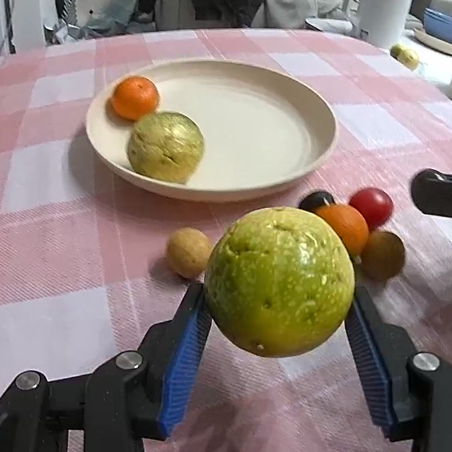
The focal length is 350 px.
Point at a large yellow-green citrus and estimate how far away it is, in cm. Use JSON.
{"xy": [280, 281], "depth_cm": 9.7}
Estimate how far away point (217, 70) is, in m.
0.401
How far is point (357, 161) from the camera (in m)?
0.342
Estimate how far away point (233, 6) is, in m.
1.226
